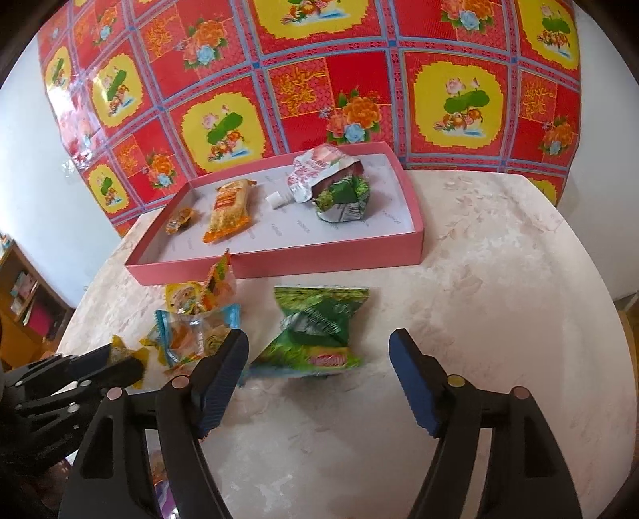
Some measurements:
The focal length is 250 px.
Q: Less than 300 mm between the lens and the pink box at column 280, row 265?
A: yes
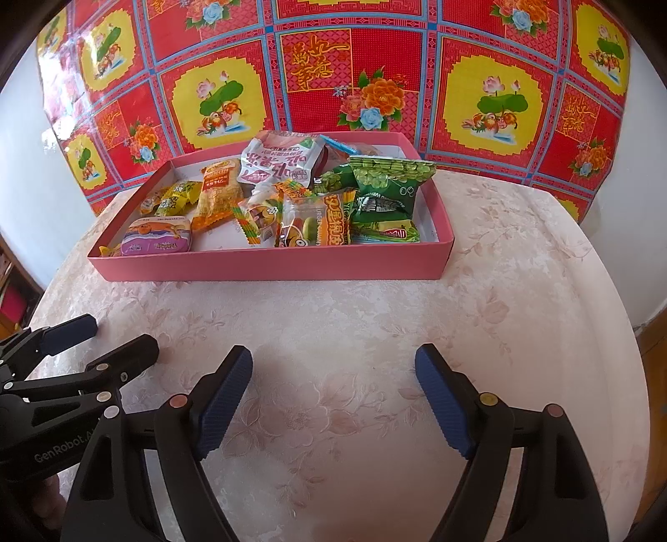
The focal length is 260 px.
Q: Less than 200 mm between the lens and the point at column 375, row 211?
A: yes
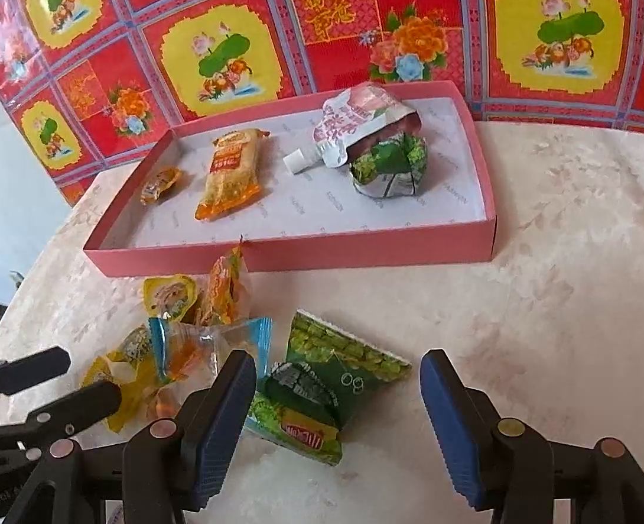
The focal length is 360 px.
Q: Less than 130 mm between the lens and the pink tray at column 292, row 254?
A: no
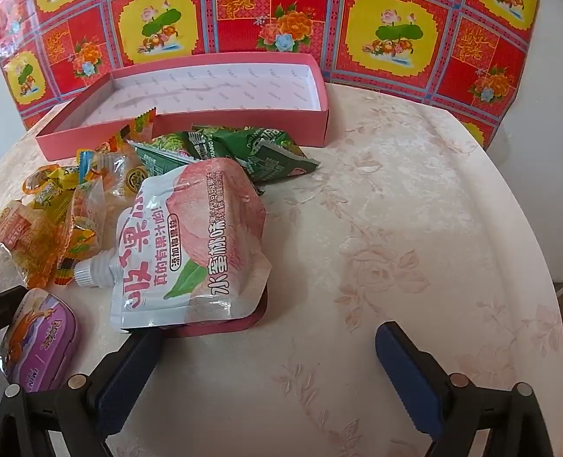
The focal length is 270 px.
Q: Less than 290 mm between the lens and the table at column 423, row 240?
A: yes
